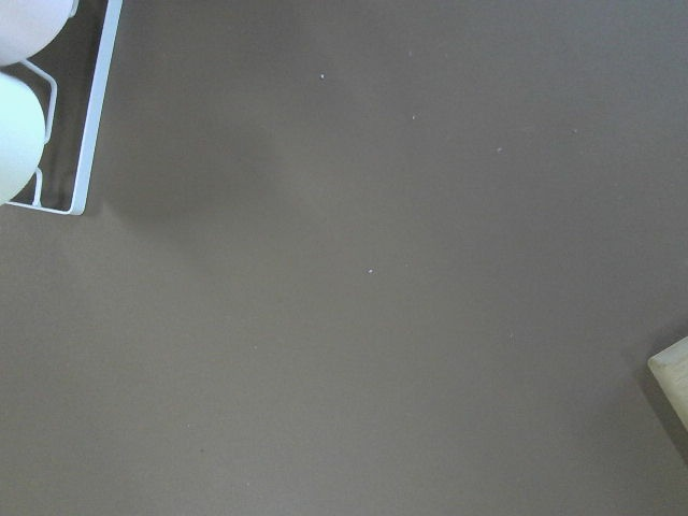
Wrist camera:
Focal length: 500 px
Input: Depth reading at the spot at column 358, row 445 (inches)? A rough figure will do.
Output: 13 inches.
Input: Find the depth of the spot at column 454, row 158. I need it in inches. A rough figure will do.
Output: 13 inches.
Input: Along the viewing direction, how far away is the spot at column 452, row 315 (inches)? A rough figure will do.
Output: 13 inches.
